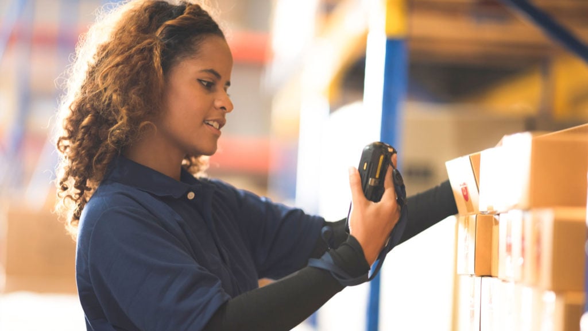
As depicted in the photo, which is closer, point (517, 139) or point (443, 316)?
point (517, 139)

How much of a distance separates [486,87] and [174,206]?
4462 mm

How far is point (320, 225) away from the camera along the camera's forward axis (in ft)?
6.32

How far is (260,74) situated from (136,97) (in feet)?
48.9

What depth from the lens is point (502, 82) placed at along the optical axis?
537cm

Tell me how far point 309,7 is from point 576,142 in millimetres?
3737

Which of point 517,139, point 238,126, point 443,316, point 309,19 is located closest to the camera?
point 517,139

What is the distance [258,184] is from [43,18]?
6393 millimetres

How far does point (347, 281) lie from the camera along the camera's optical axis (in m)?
1.34

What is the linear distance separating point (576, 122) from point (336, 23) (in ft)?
4.93

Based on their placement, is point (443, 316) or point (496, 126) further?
point (496, 126)

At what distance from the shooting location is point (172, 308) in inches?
52.6

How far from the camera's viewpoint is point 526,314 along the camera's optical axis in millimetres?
1279

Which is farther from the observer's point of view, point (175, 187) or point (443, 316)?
point (443, 316)

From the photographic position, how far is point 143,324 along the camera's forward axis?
1383 mm

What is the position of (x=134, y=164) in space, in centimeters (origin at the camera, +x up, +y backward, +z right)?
(0, -166, -38)

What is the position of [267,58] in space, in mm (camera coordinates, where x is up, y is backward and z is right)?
(2301, -15109, -577)

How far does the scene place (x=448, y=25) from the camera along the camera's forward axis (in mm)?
3273

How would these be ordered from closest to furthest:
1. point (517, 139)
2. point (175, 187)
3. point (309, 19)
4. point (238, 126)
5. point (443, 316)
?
1. point (517, 139)
2. point (175, 187)
3. point (443, 316)
4. point (309, 19)
5. point (238, 126)

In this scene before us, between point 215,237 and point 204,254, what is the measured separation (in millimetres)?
111

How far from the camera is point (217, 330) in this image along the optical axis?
1.34 meters

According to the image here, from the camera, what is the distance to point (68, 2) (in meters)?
15.5

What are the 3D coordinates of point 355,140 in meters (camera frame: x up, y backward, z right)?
(0.13, -3.62, 0.32)
